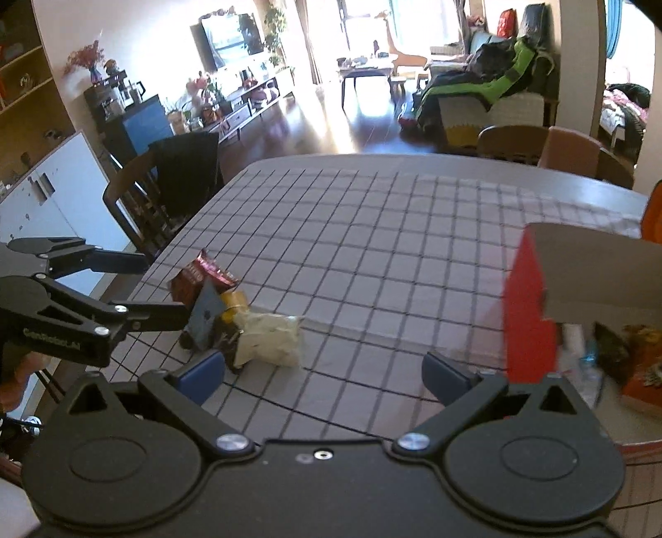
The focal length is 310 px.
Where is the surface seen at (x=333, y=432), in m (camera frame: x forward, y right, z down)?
(0.266, 0.008, 0.142)

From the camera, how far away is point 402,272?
1.251ft

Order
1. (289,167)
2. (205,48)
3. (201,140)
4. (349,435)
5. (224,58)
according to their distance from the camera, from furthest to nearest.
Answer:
(224,58)
(205,48)
(201,140)
(289,167)
(349,435)

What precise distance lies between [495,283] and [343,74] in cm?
340.1

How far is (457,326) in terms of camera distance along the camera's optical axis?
314mm

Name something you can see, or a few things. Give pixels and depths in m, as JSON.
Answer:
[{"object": "dark packet", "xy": [226, 339], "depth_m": 0.316}, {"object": "pale yellow packet", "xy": [272, 335], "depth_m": 0.309}, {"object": "dark jacket", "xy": [181, 174], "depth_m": 1.097}, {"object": "red packet", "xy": [198, 277], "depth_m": 0.374}, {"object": "orange box", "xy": [529, 314], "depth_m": 0.221}]

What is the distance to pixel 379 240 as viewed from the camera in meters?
0.428

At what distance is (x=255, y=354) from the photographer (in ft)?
1.016

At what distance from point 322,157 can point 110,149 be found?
2114 millimetres

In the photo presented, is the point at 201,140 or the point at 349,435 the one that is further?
the point at 201,140

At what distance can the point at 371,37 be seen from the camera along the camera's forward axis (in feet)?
10.793

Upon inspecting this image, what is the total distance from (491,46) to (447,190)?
1.852 metres

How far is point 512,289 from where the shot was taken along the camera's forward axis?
0.929ft

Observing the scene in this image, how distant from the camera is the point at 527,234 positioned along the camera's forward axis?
0.788 feet

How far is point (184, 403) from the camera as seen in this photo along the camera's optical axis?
0.067 m

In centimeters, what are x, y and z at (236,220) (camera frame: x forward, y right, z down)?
(53.9, -16.1, -11.2)

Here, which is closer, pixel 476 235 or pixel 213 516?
pixel 213 516

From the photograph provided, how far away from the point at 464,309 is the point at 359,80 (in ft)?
12.805
